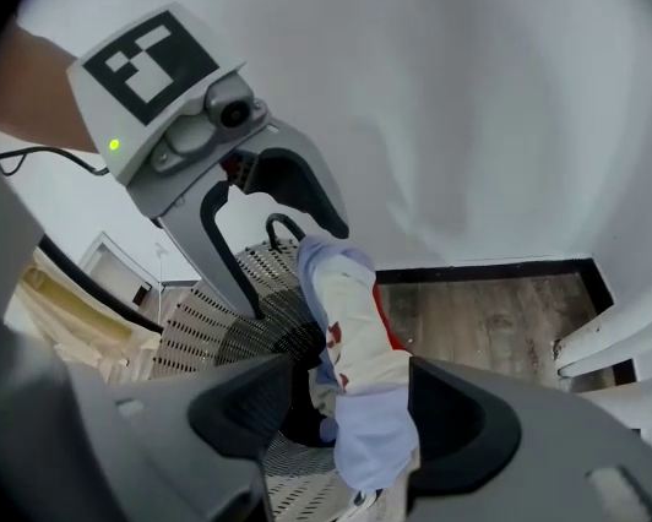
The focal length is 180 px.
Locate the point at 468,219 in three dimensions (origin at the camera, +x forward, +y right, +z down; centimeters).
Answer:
(34.9, 32.6, -9.9)

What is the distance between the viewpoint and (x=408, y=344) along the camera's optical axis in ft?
1.514

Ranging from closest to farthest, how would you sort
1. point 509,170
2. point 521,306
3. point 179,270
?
1. point 509,170
2. point 521,306
3. point 179,270

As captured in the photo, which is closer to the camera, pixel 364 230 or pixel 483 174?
pixel 483 174

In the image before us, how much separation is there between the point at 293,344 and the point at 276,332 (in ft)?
0.216

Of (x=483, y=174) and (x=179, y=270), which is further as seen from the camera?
(x=179, y=270)

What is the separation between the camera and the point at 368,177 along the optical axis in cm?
35.3

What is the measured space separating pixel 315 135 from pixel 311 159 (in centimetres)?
25.5

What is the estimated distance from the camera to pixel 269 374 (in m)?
0.070

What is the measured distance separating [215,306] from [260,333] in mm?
152

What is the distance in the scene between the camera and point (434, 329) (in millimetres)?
454

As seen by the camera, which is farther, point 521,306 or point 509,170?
point 521,306

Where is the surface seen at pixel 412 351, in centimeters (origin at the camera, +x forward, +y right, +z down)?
(44.8, 23.6, 25.3)

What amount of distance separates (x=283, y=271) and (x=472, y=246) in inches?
18.61

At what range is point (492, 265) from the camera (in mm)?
405

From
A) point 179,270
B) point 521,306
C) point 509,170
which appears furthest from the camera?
point 179,270

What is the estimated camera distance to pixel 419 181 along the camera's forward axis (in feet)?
1.076

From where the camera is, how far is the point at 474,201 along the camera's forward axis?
0.311m

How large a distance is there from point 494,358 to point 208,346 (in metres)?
0.707

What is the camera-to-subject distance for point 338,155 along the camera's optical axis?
13.13 inches

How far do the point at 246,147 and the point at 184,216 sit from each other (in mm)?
57

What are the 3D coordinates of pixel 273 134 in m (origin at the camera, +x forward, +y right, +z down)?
(0.114, -0.038, -0.086)

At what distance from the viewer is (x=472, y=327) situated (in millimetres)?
404
